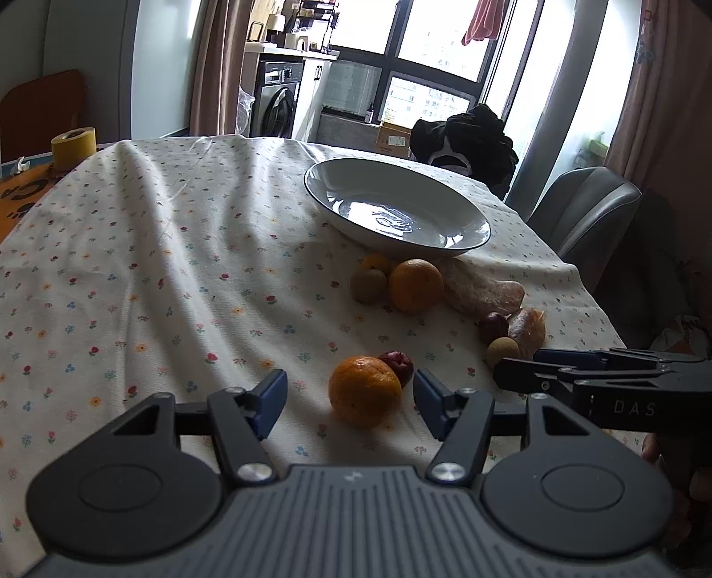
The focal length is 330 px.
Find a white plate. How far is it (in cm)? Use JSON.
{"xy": [391, 209], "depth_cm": 38.5}
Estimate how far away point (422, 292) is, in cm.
24.1
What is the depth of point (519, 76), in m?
1.469
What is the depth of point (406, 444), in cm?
17.2
